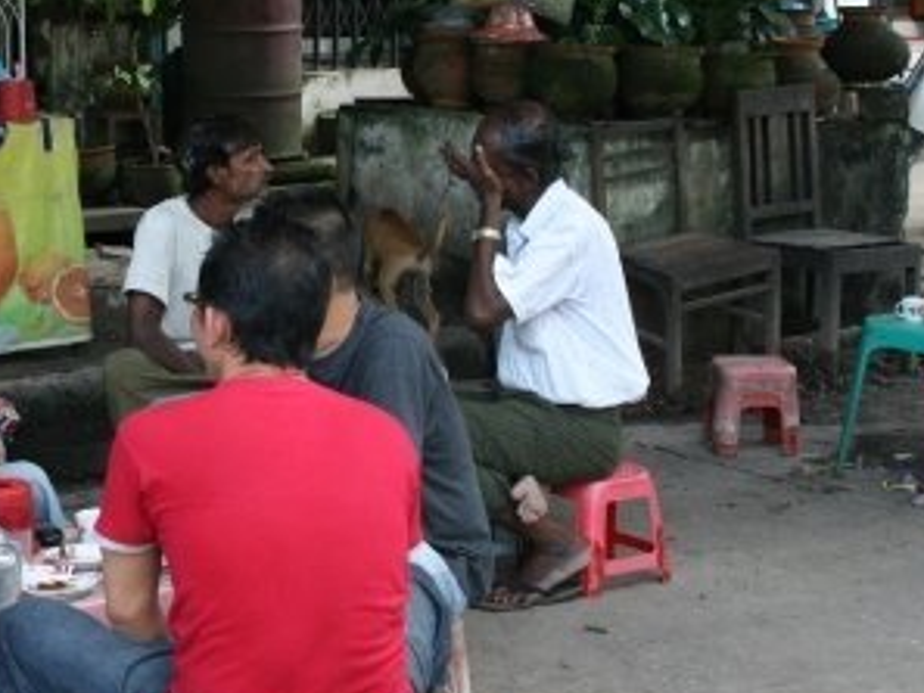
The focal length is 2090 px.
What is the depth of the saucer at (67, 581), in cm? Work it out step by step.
Edges: (24, 579), (99, 587)
Real size ~ 14.3 cm
Size in pixels = sqrt((99 - 24)**2 + (587 - 579)**2) = 75 px
Distance from the camera = focal length * real size / size in pixels = 2090 * 14.3 / 75 = 398.5 cm
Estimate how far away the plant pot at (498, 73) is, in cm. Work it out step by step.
Edges: (488, 38), (488, 108)
Real size ~ 26.5 cm
Size in pixels = 108 - 38 = 70 px
Distance from the camera = focal length * real size / size in pixels = 2090 * 26.5 / 70 = 791.2 cm
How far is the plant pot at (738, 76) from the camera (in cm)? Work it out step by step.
Edges: (703, 82), (775, 83)
Real size ~ 27.8 cm
Size in pixels = sqrt((775 - 703)**2 + (83 - 82)**2) = 72 px
Distance from the camera = focal length * real size / size in pixels = 2090 * 27.8 / 72 = 807.0 cm
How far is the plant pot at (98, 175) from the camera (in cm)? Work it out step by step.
Edges: (98, 146), (98, 205)
Real size ~ 27.0 cm
Size in pixels = 205 - 146 = 59 px
Distance from the camera = focal length * real size / size in pixels = 2090 * 27.0 / 59 = 956.4 cm
